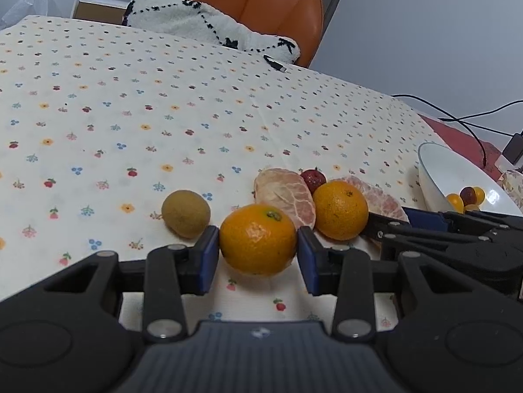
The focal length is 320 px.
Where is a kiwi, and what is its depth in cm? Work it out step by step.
Location: (184, 208)
Edge pixels: (171, 230), (199, 195)
Size in pixels = sqrt((199 - 171)**2 + (230 - 195)**2) = 45 px
Actual size ~ 2.5 cm
Depth = focal length * actual size / size in pixels = 320 * 2.5 / 45 = 17.8 cm
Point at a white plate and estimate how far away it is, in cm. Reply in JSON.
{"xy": [445, 171], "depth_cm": 36.5}
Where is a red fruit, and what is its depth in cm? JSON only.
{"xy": [312, 177], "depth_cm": 24.3}
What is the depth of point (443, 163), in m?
0.37
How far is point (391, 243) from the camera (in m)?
0.17
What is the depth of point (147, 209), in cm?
18.3
